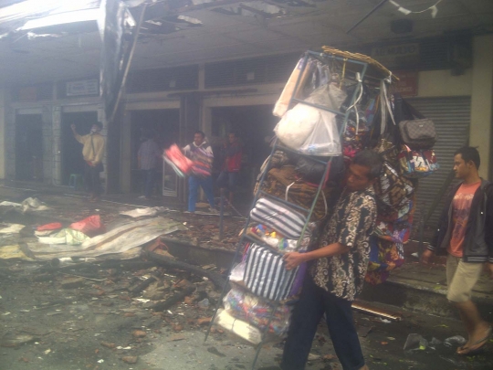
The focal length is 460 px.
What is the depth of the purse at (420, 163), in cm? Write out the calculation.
Edges: (398, 161), (436, 161)
True size ≈ 30.9 cm
Size in pixels = 436 - 398 = 38 px
Depth = focal length × true size / size in pixels = 460 × 30.9 / 38 = 374.1 cm
